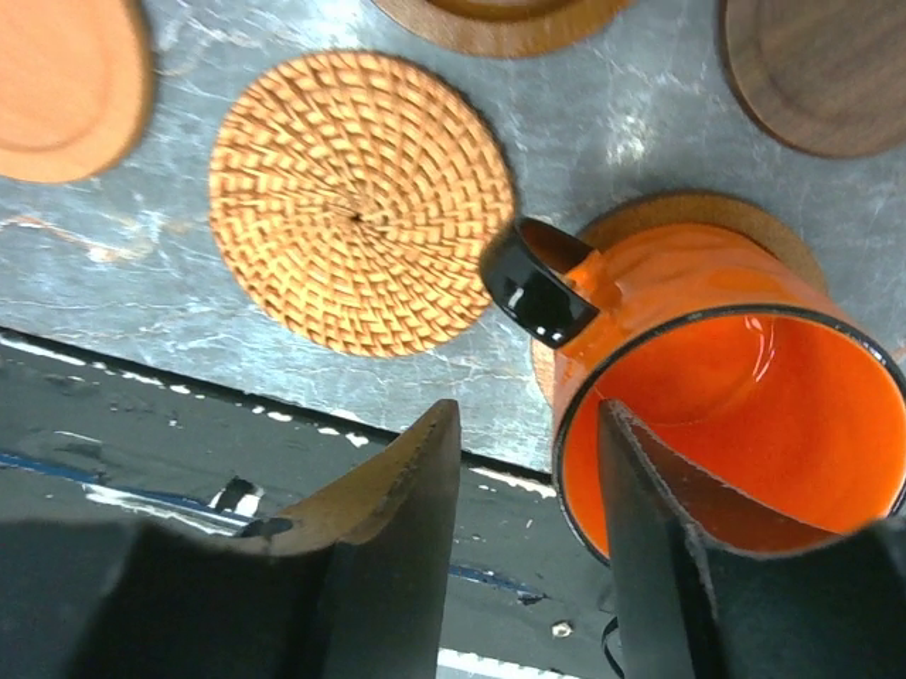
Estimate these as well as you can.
With respect to the fingertips, the brown coaster seen at (360, 190) shows up on the left side of the frame.
Left/right direction to push the ringed wood coaster seen at (681, 205) to the brown coaster seen at (360, 190): left.
